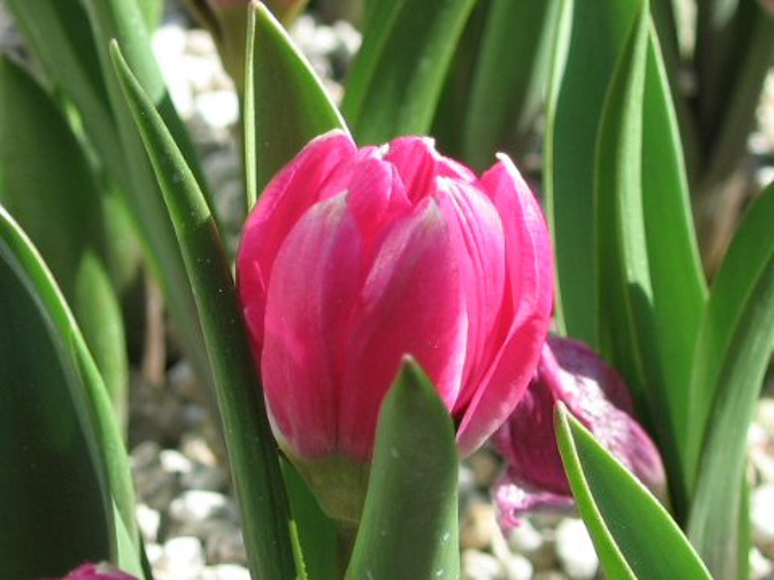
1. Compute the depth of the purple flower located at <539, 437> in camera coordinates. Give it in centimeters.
It's 41.8 cm away.
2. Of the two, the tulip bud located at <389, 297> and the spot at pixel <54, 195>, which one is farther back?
The spot at pixel <54, 195> sits farther back.
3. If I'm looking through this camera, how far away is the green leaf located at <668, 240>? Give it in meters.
It's roughly 0.469 m from the lens.
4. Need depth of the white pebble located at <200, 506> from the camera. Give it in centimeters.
Roughly 58.5 cm.
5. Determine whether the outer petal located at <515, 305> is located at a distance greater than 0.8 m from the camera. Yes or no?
No.
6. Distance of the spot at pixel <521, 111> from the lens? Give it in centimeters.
60.1 cm or so.
